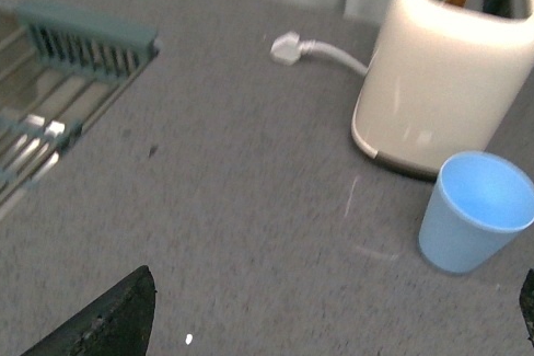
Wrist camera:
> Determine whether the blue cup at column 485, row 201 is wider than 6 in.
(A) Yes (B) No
B
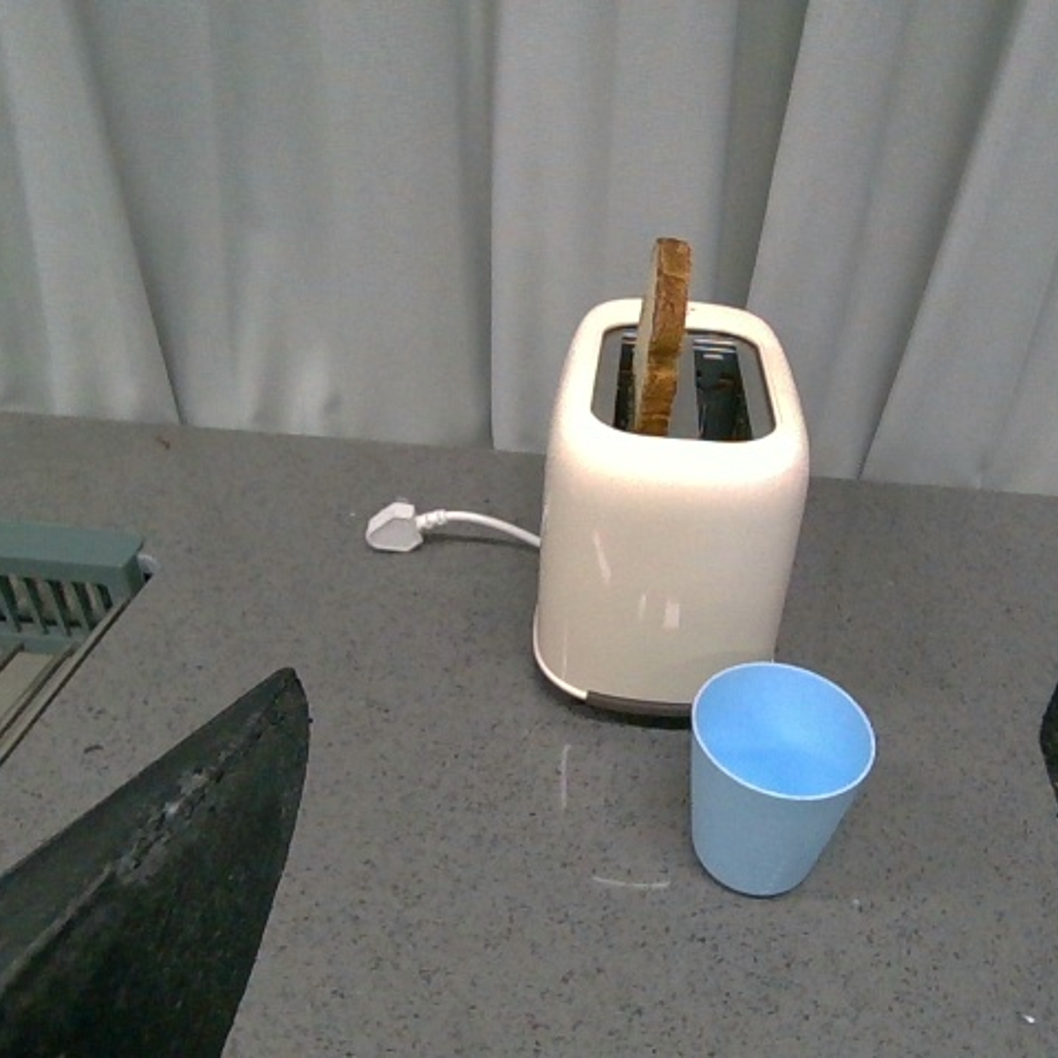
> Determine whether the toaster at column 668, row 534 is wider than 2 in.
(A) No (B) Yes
B
